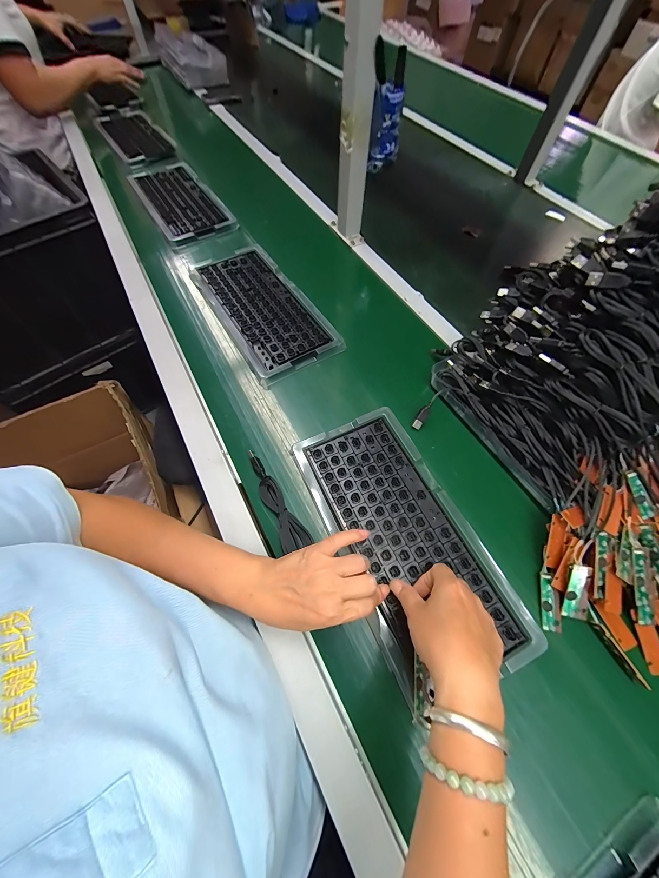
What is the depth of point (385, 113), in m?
0.491
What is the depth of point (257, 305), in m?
0.550
